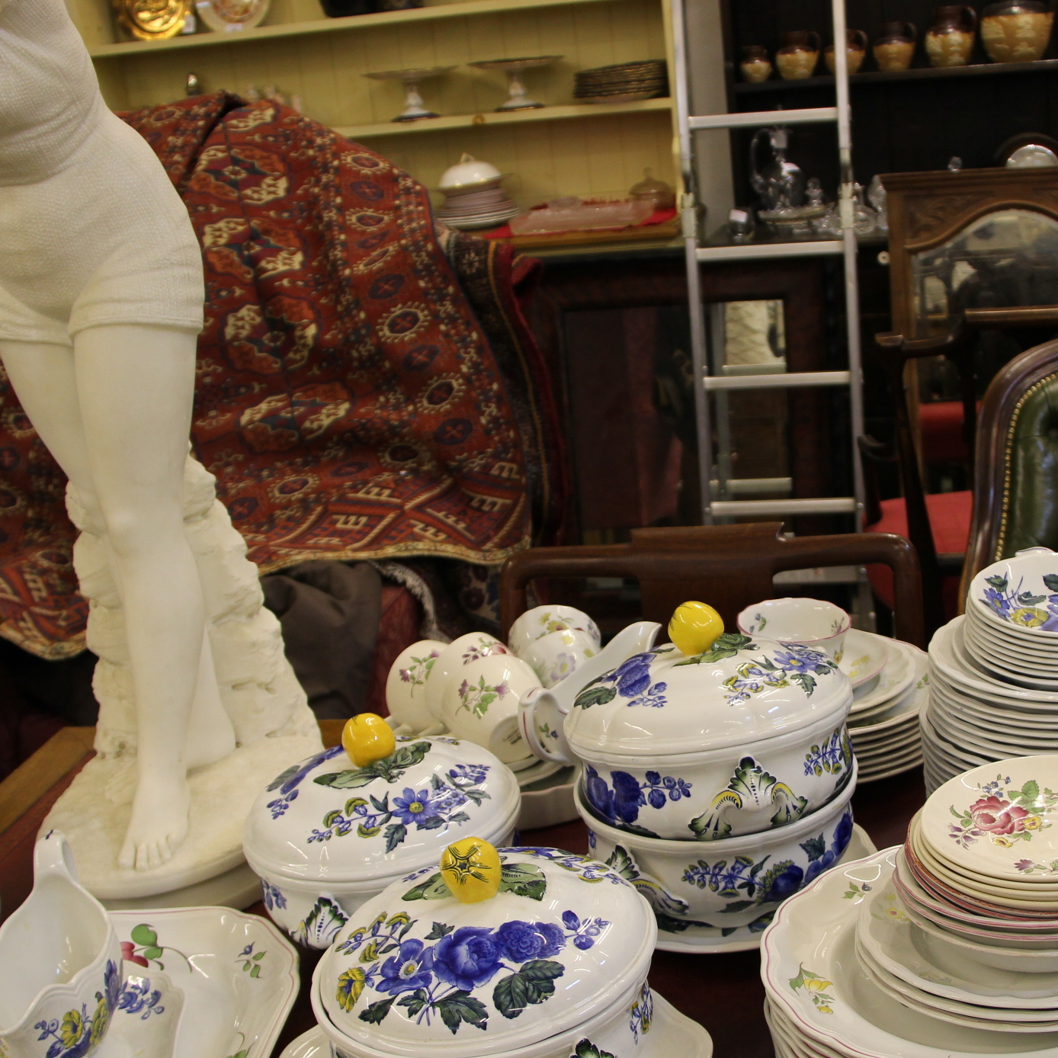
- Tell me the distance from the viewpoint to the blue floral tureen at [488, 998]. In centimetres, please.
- ~113.2 centimetres.
